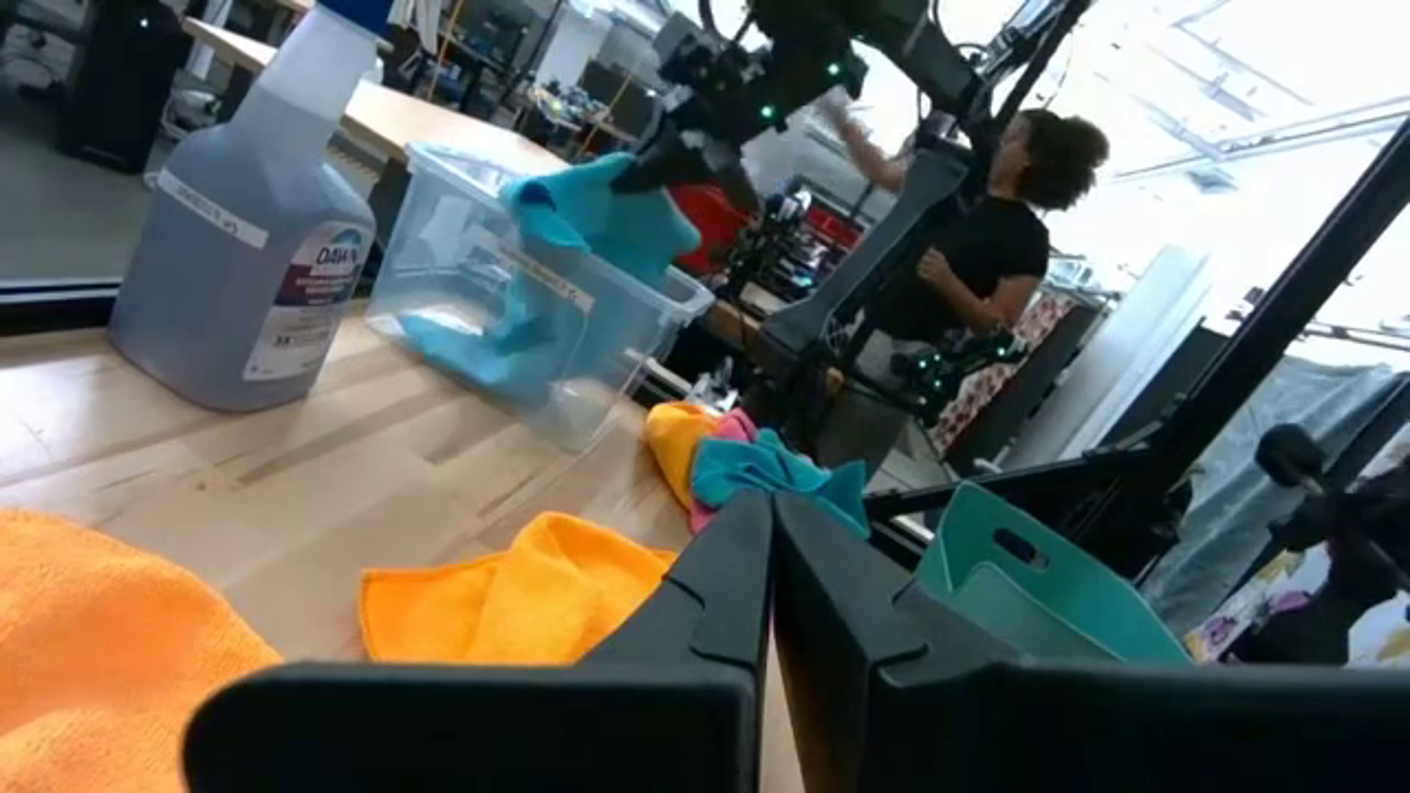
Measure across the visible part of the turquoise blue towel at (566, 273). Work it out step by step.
Actual span ≈ 20.4 cm
Endpoints: (475, 385), (632, 194)
Span in pixels = √((632 − 475)² + (385 − 194)²) = 247 px
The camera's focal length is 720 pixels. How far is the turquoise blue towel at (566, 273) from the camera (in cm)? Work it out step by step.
Distance from the camera = focal length × actual span ÷ span in pixels = 720 × 20.4 ÷ 247 = 59.5 cm
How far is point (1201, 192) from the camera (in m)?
4.665
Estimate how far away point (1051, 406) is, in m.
5.089
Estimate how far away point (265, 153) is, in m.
0.359
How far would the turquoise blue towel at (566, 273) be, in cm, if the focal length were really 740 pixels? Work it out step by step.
Distance from the camera = focal length × actual span ÷ span in pixels = 740 × 20.4 ÷ 247 = 61.1 cm
